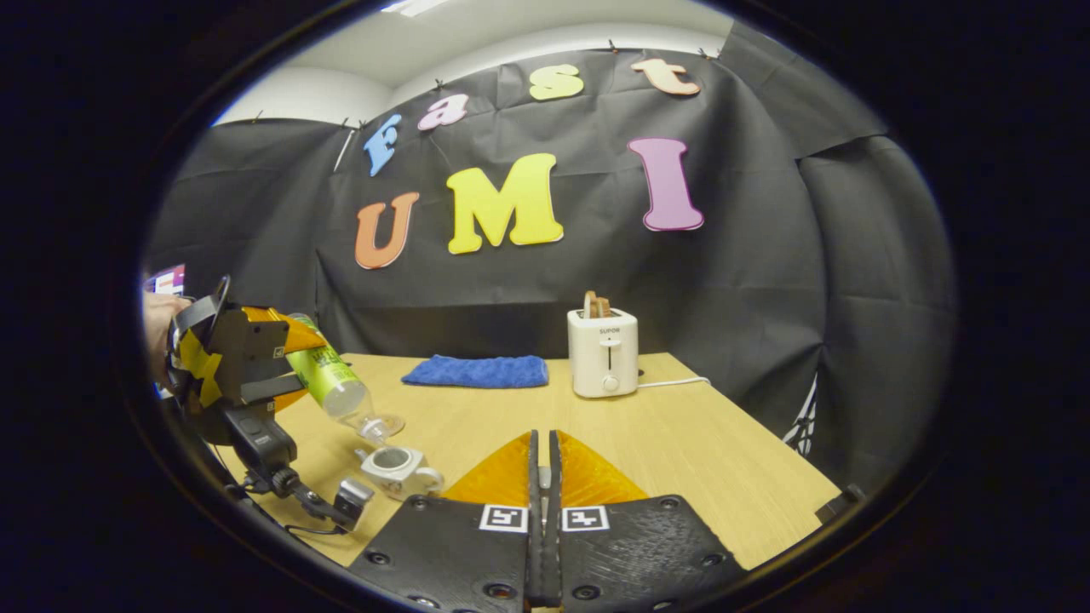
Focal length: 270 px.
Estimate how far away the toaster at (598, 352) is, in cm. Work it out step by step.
Physical span ≈ 12.8 cm
Endpoints: (569, 354), (638, 351)
Span in the image = sqrt((638 - 569)^2 + (354 - 351)^2) = 69 px
Distance from the camera = focal length * physical span / span in the image = 270 * 12.8 / 69 = 50.1 cm
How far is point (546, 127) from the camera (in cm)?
67.9
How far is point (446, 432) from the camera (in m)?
0.37
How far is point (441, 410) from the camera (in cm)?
45.3
